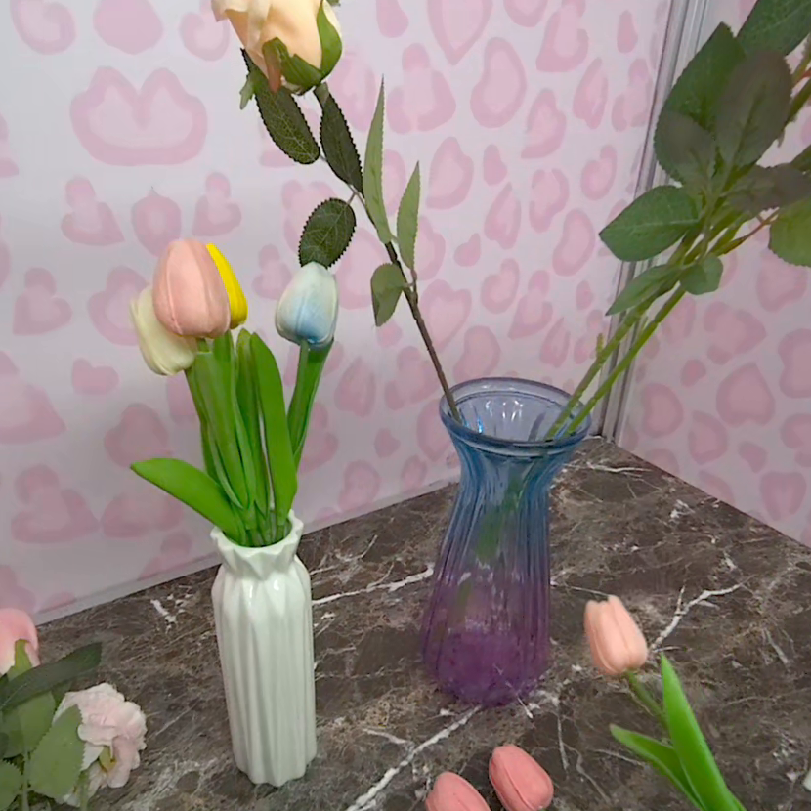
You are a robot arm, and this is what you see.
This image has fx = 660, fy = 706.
<question>In a photo editor, should I drag the white vase at pixel (x=258, y=594) right or left to bring it horizontally closer to the purple vase at pixel (x=487, y=615)?</question>
<answer>right</answer>
<question>Of the two ends of the x-interval covering the white vase at pixel (x=258, y=594) and the purple vase at pixel (x=487, y=615), which, left or right, is set by the white vase at pixel (x=258, y=594)?</question>
<answer>left</answer>
